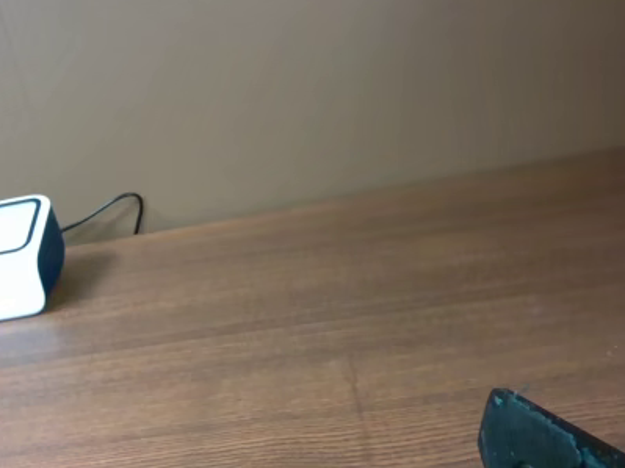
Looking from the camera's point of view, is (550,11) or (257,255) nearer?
(257,255)

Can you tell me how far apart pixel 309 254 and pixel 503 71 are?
31.5 centimetres

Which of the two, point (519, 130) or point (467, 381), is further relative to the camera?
point (519, 130)

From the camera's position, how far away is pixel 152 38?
529mm

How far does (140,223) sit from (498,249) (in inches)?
16.11

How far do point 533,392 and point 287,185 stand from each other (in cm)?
37.2

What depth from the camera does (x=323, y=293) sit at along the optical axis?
0.462 m

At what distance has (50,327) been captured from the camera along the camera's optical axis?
454mm

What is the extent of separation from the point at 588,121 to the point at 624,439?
18.02 inches

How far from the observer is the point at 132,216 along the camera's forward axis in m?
0.617

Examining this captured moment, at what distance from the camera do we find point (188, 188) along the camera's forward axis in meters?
0.614

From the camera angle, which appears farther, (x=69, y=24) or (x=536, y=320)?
(x=69, y=24)

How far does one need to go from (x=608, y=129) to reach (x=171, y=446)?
625mm

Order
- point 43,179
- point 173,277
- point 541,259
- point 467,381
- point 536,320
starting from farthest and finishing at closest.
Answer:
point 43,179 > point 173,277 > point 541,259 > point 536,320 > point 467,381

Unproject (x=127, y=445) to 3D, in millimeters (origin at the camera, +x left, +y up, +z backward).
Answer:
(123, -141, -325)

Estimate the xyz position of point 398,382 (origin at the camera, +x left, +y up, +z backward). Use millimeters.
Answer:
(-57, -101, -359)

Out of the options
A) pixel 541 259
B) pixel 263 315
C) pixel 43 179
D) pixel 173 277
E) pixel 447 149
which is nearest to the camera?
pixel 263 315

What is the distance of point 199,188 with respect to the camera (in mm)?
616

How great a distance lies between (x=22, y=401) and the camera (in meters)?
0.368

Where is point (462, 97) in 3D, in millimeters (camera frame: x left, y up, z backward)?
(-172, 159, -621)

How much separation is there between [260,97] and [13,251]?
314mm

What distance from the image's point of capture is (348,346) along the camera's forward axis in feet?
1.300

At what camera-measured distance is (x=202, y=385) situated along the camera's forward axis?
370 millimetres
